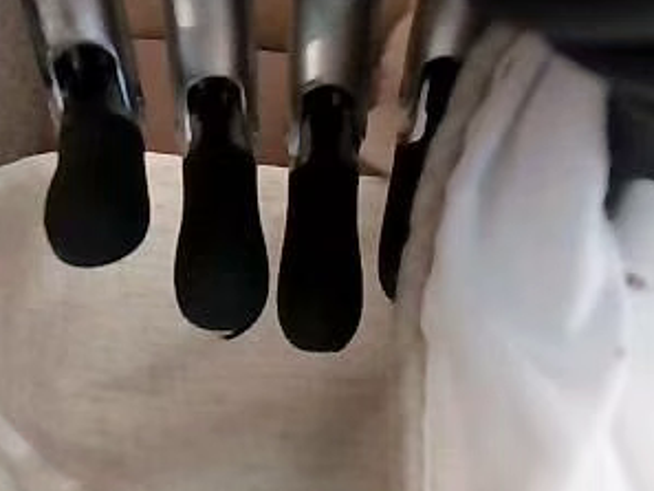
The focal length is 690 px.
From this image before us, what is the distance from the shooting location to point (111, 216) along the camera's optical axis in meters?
0.114

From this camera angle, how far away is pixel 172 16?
0.114m

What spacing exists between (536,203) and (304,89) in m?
0.044

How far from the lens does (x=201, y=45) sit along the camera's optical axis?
117 millimetres

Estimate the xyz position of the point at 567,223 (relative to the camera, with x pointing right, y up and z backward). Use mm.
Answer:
(34, 3, -107)

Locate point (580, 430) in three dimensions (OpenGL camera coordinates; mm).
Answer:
(42, -31, -123)

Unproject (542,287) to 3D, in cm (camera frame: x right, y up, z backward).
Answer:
(3.2, -0.7, -11.1)

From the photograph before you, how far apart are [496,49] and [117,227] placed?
6.5 centimetres

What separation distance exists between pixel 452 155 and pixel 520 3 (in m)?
0.039

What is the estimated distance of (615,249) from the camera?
112 mm

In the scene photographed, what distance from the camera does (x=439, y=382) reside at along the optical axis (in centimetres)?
12.6

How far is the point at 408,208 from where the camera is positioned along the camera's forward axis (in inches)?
4.57

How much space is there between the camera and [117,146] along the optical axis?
0.115 metres

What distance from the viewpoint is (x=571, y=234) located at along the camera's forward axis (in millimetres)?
108

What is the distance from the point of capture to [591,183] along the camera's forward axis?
0.346 feet
